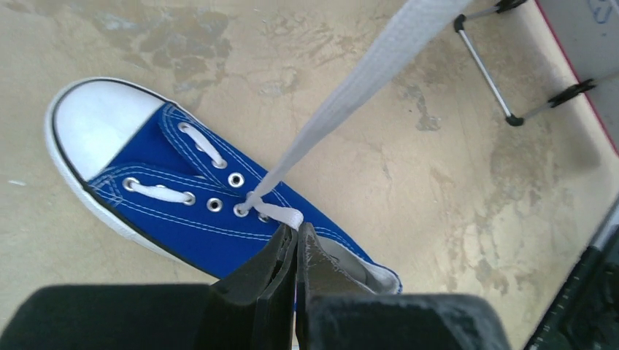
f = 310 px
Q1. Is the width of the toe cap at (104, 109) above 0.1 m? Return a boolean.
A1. false

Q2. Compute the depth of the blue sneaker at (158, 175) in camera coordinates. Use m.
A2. 0.195

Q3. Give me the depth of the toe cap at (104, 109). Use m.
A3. 0.192

